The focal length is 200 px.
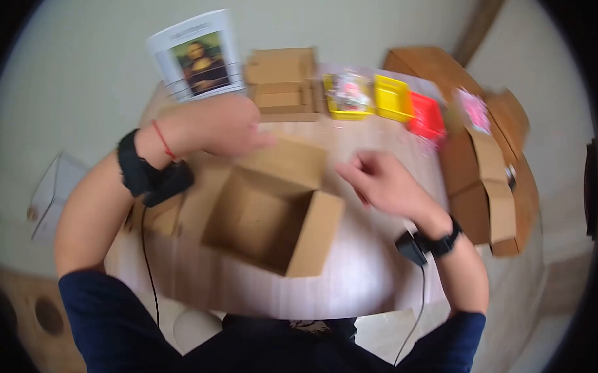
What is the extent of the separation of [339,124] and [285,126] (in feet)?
0.49

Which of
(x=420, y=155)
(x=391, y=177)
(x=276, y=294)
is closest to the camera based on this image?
(x=391, y=177)

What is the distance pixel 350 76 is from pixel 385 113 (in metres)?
0.17

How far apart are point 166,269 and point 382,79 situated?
2.808ft

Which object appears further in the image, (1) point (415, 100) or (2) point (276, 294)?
(1) point (415, 100)

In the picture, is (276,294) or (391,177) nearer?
(391,177)

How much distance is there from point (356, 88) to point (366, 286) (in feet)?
1.60

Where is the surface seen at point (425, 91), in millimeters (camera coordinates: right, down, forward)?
(523, -390, 645)

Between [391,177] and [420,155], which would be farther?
[420,155]

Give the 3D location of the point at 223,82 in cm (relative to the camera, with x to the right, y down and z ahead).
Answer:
(-23.5, -33.3, 55.0)

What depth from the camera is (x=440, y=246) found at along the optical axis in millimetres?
215

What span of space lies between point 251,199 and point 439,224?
379 mm

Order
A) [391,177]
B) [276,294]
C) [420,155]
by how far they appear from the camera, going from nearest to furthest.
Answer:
1. [391,177]
2. [276,294]
3. [420,155]

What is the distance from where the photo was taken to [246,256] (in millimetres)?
419

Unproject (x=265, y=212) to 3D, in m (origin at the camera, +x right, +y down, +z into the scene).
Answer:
(-0.075, 0.058, 0.447)

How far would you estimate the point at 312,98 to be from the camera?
1.758 ft

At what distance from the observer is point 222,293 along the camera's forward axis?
39.7 cm

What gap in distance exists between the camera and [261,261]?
0.42 m

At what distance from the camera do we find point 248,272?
0.41m

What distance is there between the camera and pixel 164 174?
18.2 cm

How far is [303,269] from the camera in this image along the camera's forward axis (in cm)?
27.7

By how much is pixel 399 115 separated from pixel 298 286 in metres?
0.55

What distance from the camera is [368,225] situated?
1.494 ft
